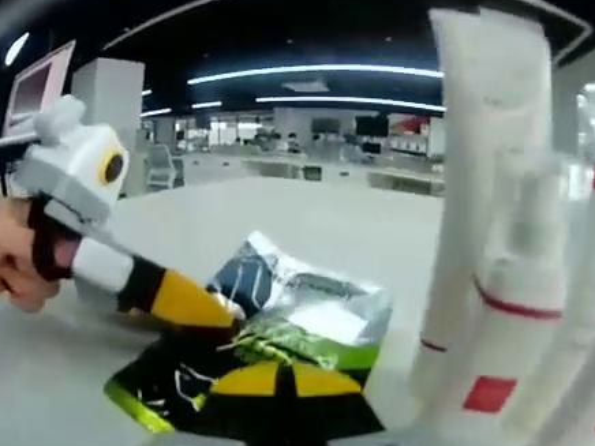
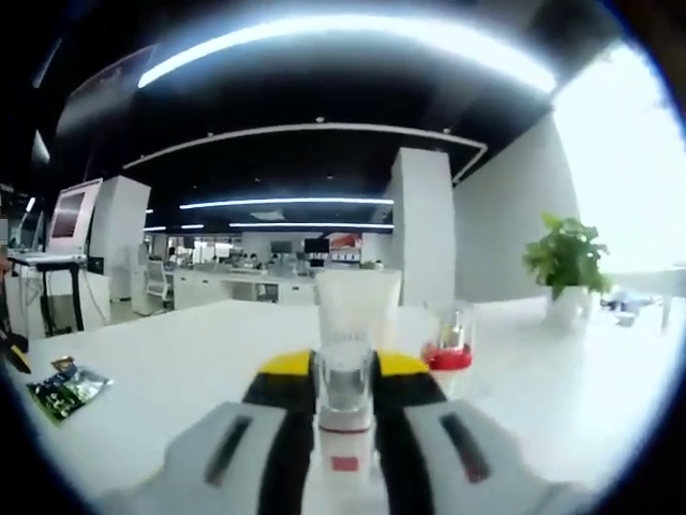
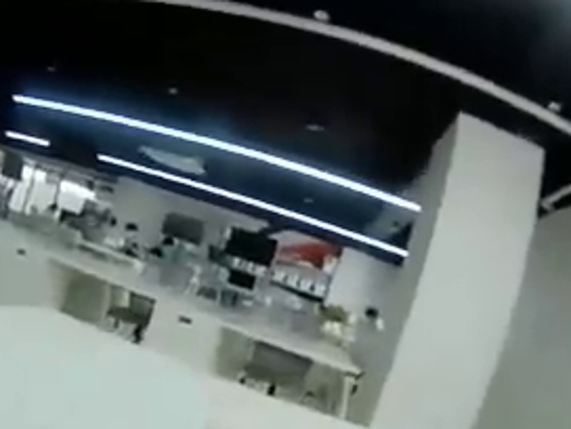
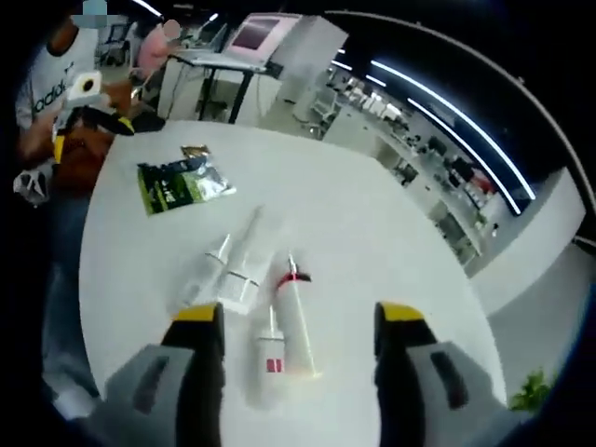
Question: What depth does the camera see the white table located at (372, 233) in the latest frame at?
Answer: I'd say 46 centimetres.

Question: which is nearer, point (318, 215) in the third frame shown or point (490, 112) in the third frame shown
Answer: Closer: point (490, 112) in the third frame shown

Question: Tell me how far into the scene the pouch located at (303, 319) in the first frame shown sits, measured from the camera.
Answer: About 15 centimetres from the camera.

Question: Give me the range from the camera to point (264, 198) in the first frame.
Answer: Depth: 66 centimetres.

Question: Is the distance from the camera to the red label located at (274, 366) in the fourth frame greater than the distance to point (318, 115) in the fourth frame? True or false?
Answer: False

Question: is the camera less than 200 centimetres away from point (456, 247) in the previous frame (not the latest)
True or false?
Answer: False

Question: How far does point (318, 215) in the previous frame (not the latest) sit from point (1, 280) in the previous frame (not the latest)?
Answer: Close to 316 centimetres.

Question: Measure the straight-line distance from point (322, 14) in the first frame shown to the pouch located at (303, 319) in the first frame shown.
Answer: 387 centimetres

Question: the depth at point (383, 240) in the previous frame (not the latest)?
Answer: That's 468 centimetres.

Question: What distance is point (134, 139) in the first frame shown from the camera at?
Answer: Around 375 centimetres.

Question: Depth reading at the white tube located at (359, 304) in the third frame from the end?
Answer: I'd estimate 14 centimetres.

